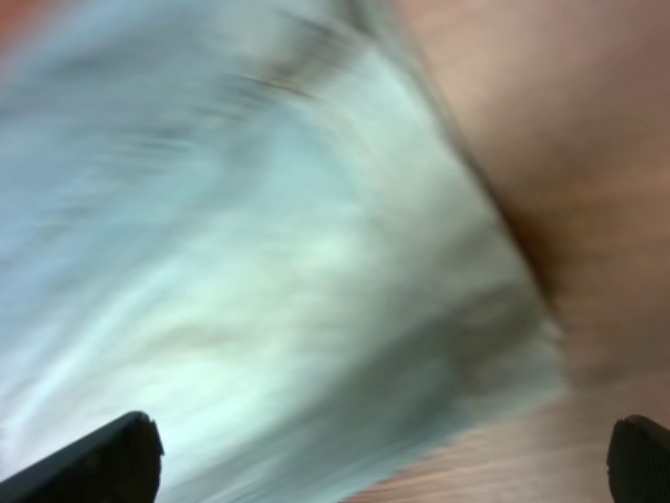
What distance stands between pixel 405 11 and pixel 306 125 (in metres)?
0.05

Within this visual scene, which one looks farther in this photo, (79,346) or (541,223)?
(79,346)

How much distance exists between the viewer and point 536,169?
0.570 ft

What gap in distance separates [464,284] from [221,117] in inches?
4.50

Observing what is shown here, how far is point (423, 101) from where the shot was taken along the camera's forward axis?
7.09 inches

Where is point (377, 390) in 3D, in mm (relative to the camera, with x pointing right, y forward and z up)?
(18, 214, -58)

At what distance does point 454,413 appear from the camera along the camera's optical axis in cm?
20.6

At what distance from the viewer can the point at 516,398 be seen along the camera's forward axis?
0.20m

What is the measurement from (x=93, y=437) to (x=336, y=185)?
0.13 meters

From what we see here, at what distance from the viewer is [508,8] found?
164mm

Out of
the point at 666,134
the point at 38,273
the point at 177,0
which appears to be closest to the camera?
the point at 666,134

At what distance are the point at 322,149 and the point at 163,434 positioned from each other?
0.16 meters

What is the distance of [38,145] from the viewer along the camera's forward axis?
0.23 m

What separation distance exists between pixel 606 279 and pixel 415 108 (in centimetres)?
9.2

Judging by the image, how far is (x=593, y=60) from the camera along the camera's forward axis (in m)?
0.16

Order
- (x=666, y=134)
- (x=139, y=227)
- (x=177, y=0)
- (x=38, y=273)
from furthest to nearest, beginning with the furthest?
(x=38, y=273), (x=139, y=227), (x=177, y=0), (x=666, y=134)

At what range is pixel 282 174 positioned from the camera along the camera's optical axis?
0.666ft

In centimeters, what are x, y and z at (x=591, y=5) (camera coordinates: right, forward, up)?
(8.2, 15.6, 7.9)

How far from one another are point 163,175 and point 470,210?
12.6 centimetres

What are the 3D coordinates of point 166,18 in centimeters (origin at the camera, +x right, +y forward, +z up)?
(-6.4, 20.1, 8.9)

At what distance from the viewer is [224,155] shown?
208 millimetres

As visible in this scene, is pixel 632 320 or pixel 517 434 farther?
pixel 517 434

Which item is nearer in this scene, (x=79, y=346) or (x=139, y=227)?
(x=139, y=227)
